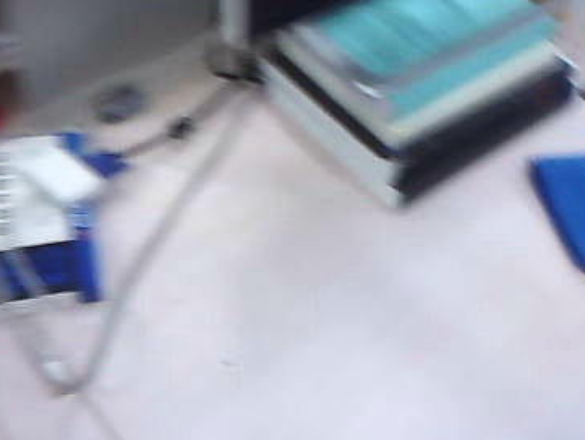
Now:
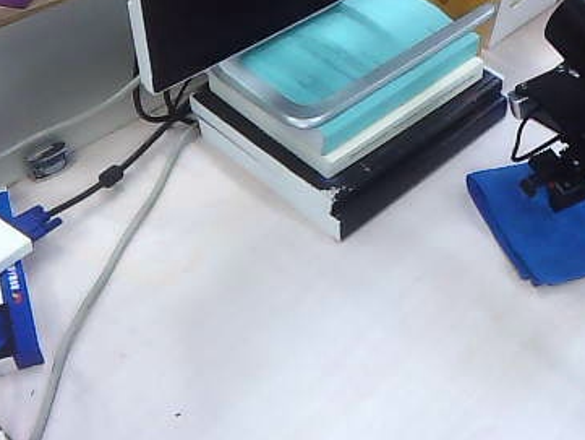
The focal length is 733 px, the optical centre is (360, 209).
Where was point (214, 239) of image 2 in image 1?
[273, 198]
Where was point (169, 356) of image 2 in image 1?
[222, 307]
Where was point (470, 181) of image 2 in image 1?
[532, 166]
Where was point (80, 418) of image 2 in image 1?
[134, 357]
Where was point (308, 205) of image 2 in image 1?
[368, 174]
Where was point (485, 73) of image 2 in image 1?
[556, 60]
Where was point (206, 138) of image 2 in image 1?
[272, 99]
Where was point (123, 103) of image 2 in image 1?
[194, 56]
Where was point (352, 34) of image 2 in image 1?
[428, 8]
